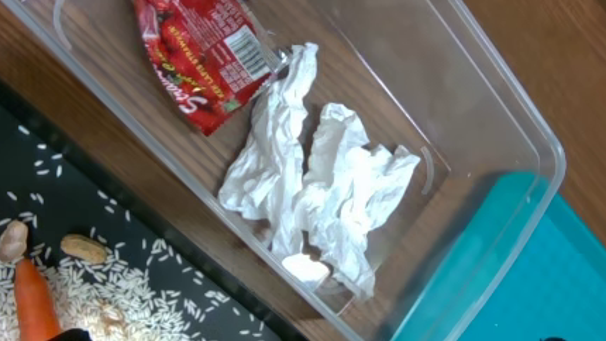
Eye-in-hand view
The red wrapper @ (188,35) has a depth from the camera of 0.288m.
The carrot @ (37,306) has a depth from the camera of 0.246m.
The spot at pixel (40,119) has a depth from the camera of 0.271m.
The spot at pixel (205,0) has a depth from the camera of 0.287m.
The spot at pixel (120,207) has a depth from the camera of 0.284m.
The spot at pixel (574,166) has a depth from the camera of 0.435m.
